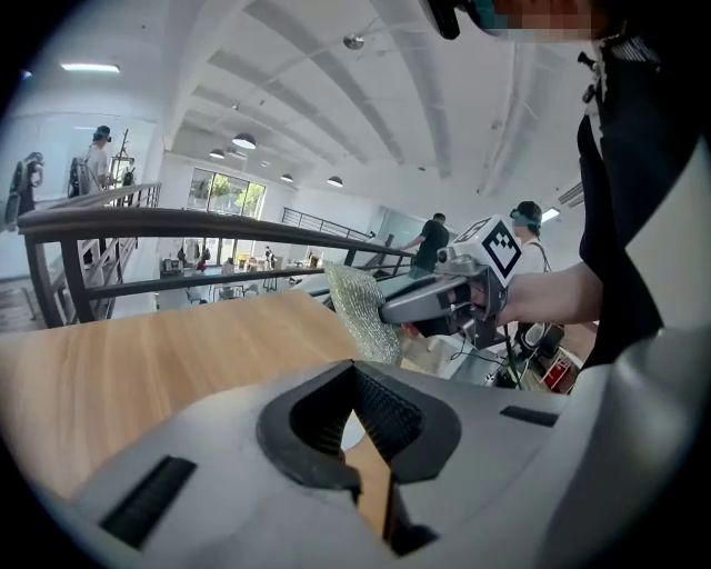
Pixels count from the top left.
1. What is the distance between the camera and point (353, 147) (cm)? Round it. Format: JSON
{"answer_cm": 442}
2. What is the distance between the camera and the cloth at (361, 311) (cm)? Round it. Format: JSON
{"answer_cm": 17}
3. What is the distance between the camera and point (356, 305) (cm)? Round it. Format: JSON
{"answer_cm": 17}
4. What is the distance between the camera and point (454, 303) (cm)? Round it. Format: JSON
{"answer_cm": 16}
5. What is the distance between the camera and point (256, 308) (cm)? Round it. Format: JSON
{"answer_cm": 53}
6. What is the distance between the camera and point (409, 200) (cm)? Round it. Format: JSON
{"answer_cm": 496}
